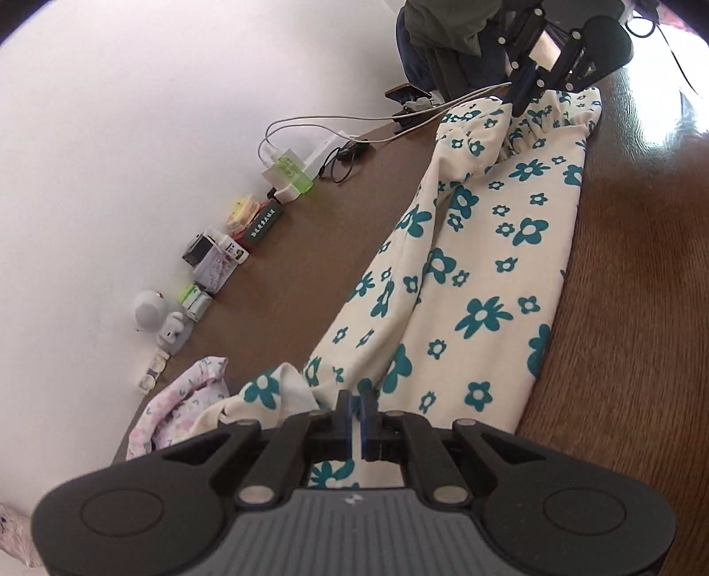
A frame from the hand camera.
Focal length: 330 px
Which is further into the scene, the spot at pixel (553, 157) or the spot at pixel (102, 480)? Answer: Farther: the spot at pixel (553, 157)
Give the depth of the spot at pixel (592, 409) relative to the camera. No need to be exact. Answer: The camera is 11 cm from the spot at pixel (592, 409).
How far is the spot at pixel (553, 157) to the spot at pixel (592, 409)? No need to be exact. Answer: Straight line: 20 cm.
